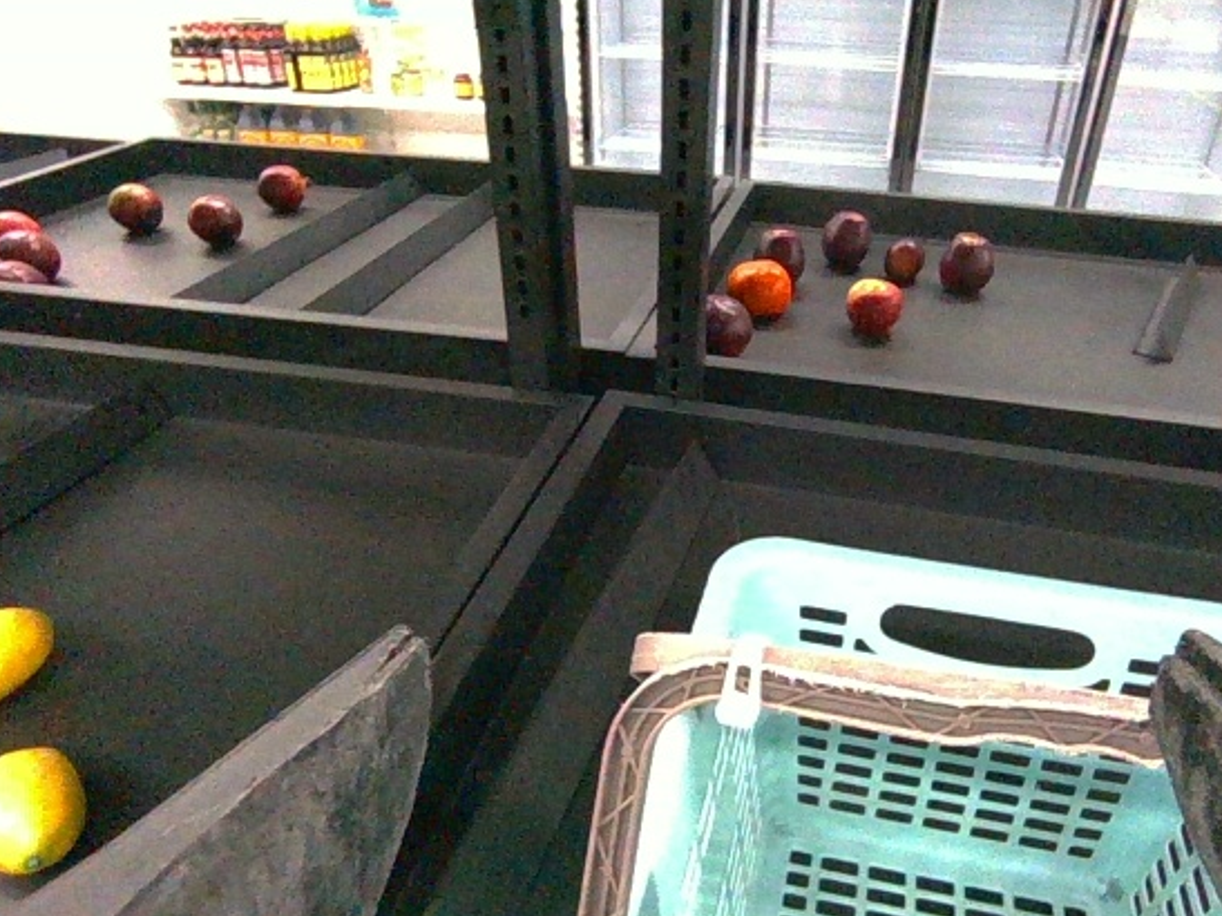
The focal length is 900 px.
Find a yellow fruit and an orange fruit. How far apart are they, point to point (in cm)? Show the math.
Yellow fruit: at (41, 803), depth ≈ 51.6 cm
Orange fruit: at (760, 282), depth ≈ 122.6 cm
Difference in the image plane ≈ 64.6 cm
Depth difference = 122.6 - 51.6 = 71.0 cm
Straight-line distance = √(difference in the image plane² + depth difference²) = √(64.6² + 71.0²) = 96.0 cm
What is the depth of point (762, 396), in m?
0.983
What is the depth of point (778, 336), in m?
1.223
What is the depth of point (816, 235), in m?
1.619
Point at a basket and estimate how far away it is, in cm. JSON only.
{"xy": [809, 845], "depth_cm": 54.5}
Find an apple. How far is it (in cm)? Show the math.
Position in the image: (968, 264)
Edge pixels: (955, 291), (982, 237)
Size in pixels = √((982 - 955)² + (291 - 237)²) = 60 px
Actual size ≈ 8.7 cm
Depth = focal length × actual size / size in pixels = 900 × 8.7 / 60 = 130.5 cm
